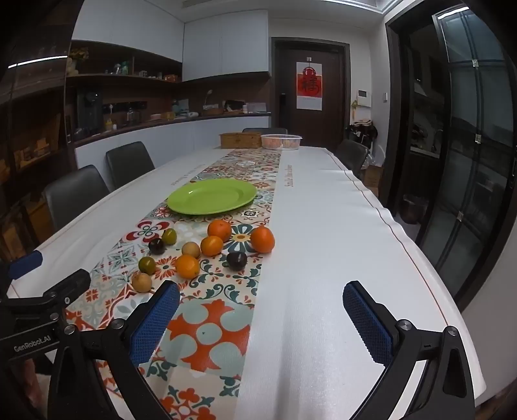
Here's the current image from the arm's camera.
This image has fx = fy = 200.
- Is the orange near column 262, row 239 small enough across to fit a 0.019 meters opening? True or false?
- False.
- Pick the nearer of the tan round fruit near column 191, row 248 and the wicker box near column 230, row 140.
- The tan round fruit is closer to the camera.
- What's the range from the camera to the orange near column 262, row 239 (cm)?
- That's 28.4 centimeters.
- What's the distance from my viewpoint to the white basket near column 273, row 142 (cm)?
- 113.3 centimeters from the camera.
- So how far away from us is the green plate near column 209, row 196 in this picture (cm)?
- Somewhere near 48.8 centimeters.
